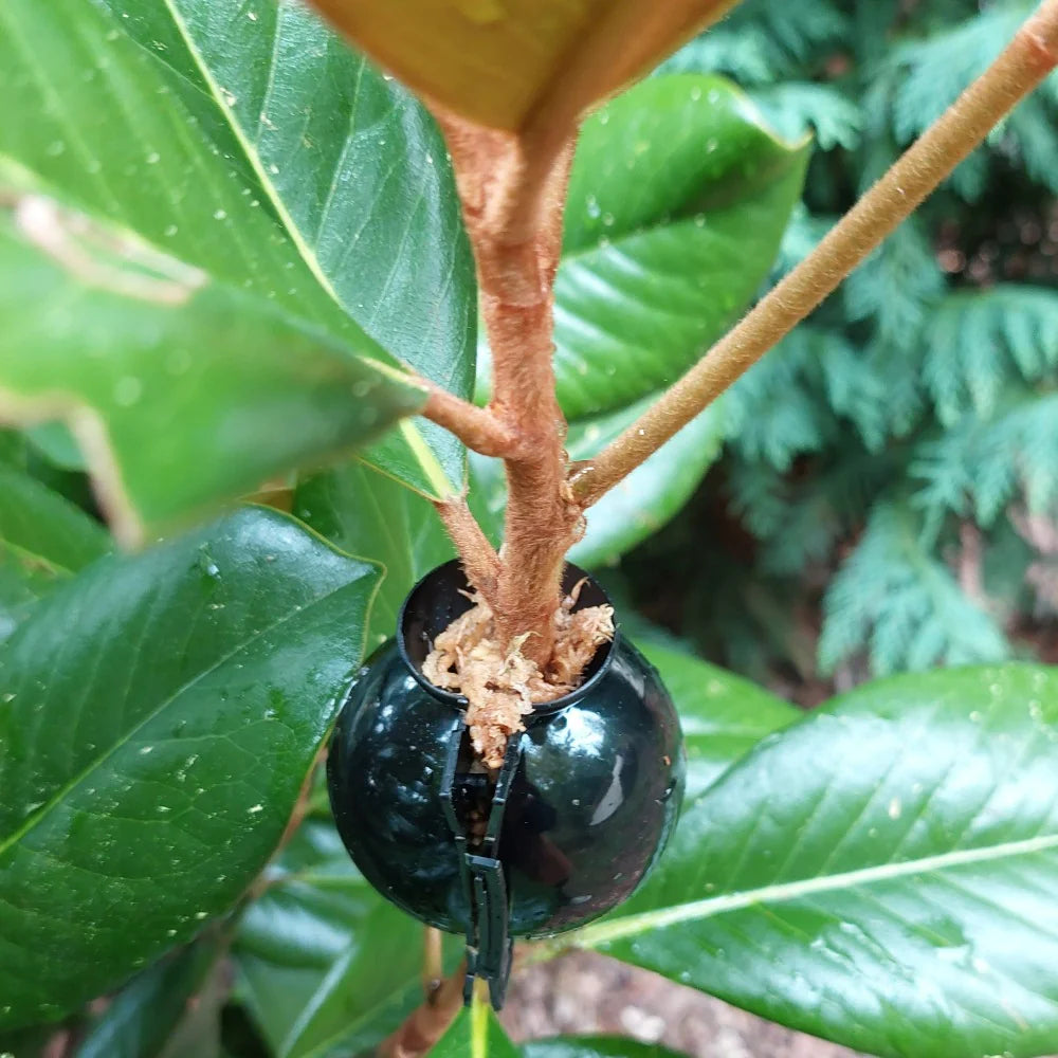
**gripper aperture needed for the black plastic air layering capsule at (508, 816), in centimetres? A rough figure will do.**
Around 6 cm, I'd say.

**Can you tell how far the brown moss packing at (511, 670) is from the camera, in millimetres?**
Approximately 253 mm.

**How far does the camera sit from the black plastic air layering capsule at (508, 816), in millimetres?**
Somewhere near 248 mm.

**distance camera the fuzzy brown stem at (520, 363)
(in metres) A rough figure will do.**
Around 0.22 m.

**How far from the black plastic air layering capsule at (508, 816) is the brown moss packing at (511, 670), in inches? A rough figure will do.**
I'd say 1 in.

